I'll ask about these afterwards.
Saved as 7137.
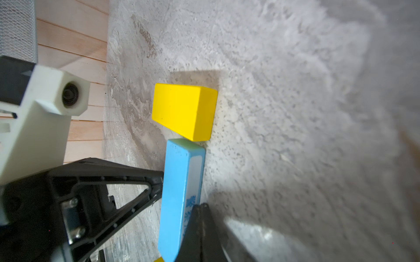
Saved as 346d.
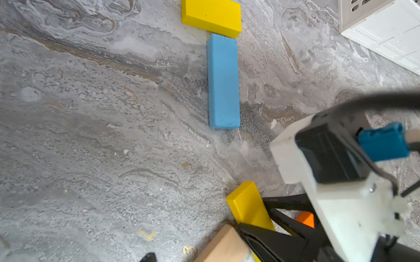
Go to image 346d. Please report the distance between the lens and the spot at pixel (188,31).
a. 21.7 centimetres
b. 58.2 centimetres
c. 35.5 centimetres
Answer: a. 21.7 centimetres
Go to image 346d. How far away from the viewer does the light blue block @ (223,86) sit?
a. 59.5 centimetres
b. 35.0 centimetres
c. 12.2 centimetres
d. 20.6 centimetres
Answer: d. 20.6 centimetres
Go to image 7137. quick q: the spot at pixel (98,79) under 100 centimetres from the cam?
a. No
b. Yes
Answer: b. Yes
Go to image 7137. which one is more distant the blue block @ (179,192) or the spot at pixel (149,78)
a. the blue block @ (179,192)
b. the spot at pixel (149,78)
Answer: b. the spot at pixel (149,78)
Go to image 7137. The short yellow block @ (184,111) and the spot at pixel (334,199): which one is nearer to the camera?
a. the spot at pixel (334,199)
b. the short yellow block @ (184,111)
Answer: a. the spot at pixel (334,199)
